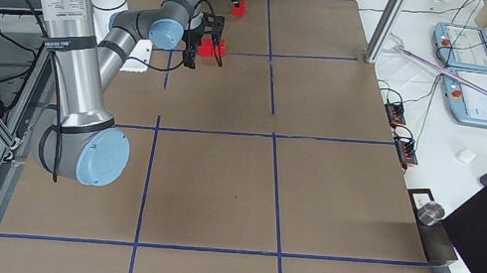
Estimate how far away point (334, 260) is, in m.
0.998
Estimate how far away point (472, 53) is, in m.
1.813
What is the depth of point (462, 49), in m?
1.813
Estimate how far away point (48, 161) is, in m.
0.730
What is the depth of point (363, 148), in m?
1.215
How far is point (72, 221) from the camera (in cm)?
106.4
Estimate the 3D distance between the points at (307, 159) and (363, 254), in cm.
32.6
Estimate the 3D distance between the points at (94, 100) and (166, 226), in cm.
49.6
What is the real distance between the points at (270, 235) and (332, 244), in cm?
17.2
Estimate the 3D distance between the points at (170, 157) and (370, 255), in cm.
65.0
